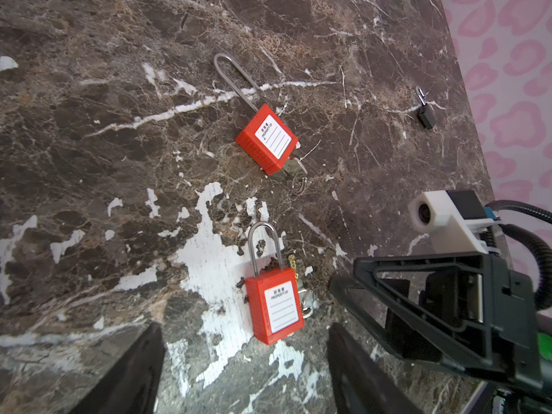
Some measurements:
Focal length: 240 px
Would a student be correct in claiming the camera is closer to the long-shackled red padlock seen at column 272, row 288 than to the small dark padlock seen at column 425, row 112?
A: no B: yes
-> B
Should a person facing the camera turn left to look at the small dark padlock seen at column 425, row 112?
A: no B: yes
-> B
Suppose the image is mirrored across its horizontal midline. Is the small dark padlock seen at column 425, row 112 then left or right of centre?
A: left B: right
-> B
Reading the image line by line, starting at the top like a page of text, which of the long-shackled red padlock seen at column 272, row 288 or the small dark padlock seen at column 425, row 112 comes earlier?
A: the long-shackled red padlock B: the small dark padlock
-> B
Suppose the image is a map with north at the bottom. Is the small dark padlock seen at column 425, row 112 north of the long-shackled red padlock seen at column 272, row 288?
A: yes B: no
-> B
